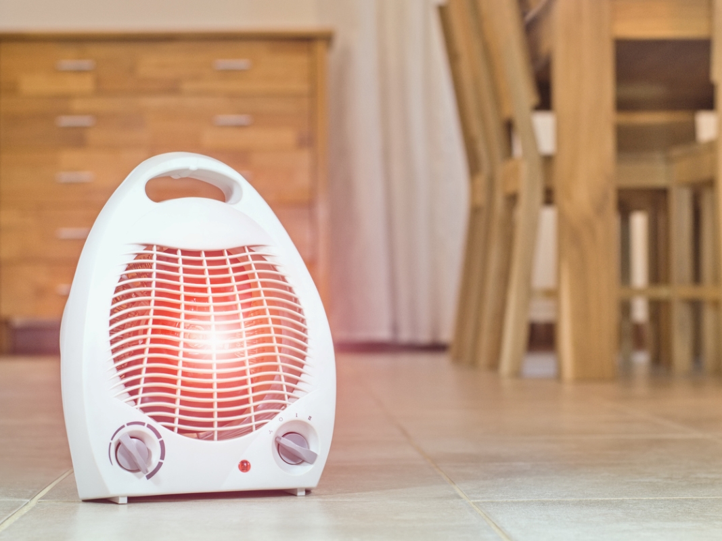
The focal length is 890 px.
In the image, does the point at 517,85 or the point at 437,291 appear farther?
the point at 437,291

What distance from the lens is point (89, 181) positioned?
283 centimetres

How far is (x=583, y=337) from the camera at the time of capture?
6.02 feet

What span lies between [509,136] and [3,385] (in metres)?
1.36

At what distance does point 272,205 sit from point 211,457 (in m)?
2.16

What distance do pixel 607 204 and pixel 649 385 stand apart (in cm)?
38

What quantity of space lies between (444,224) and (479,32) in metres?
1.12

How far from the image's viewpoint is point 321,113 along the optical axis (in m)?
2.85

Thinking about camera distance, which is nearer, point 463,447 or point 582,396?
point 463,447

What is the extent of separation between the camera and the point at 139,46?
2.86 m

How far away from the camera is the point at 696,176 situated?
1.90 meters

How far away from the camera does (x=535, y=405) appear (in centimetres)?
145

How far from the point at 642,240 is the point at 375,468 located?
2716 mm

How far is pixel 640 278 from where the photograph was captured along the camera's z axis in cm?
341

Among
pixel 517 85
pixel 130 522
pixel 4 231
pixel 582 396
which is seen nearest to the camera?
pixel 130 522

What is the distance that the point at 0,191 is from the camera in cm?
283

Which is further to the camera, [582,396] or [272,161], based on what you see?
[272,161]

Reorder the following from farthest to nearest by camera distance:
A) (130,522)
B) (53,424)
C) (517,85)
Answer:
(517,85) → (53,424) → (130,522)

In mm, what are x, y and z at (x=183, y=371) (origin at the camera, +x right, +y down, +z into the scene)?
(-142, 81, 709)

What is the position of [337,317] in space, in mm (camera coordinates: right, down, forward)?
(-86, 170, 3228)

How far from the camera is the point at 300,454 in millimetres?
725

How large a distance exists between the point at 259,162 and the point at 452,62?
2.35 ft

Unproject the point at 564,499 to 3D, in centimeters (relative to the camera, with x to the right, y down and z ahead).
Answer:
(17, 19, 74)
